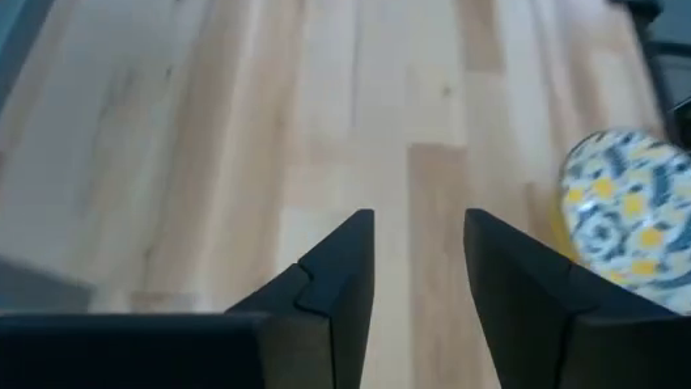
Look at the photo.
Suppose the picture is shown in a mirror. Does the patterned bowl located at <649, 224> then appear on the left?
Yes.
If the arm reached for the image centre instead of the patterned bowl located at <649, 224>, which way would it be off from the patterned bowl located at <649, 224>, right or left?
Left.
